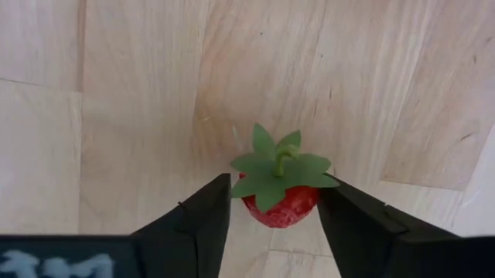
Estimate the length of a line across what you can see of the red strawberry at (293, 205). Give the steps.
Physical size ~ 2.6 cm
Edges: (251, 214), (317, 201)
Size in the image = sqrt((317 - 251)**2 + (214 - 201)**2) = 67 px
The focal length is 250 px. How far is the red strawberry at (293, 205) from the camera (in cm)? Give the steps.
Depth = focal length * physical size / size in the image = 250 * 2.6 / 67 = 9.7 cm
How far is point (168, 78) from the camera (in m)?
0.106
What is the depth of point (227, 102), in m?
0.111
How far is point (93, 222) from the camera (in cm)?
11.9
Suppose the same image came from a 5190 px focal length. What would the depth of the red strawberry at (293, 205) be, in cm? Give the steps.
Depth = focal length * physical size / size in the image = 5190 * 2.6 / 67 = 201.4 cm
